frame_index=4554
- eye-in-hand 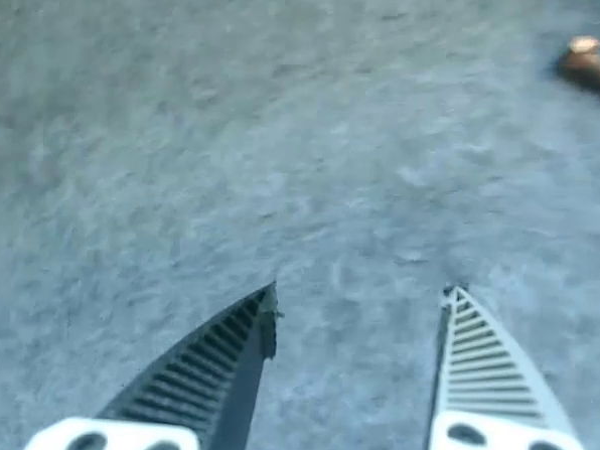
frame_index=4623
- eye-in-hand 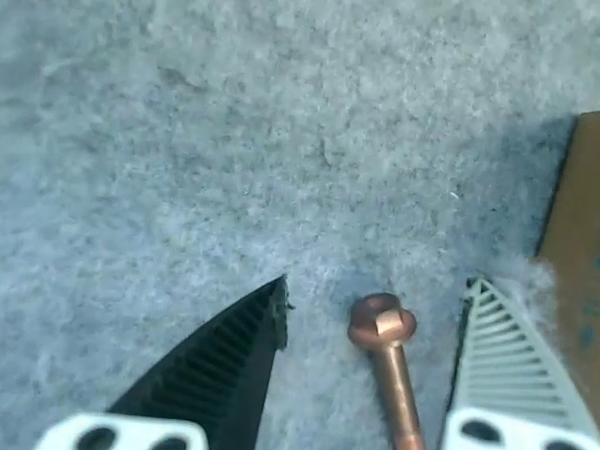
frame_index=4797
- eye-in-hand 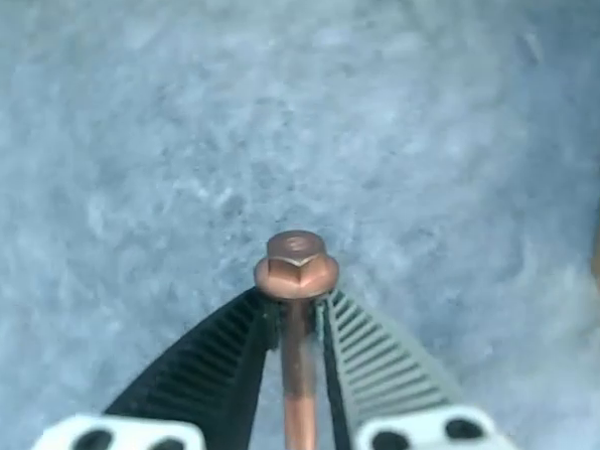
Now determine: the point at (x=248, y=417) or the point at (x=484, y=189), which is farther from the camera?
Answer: the point at (x=484, y=189)
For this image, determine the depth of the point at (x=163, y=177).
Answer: 13 cm
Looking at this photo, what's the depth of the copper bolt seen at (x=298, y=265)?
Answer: 11 cm
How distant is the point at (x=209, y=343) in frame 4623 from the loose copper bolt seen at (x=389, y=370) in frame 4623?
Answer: 6 cm
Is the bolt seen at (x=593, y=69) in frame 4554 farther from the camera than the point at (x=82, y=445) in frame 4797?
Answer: yep
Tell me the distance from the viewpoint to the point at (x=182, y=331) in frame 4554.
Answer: 22 cm
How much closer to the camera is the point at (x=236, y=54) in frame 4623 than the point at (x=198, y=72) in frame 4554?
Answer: 11 cm
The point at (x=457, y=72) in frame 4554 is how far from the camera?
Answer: 22 cm
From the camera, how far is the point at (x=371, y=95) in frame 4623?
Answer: 14 cm
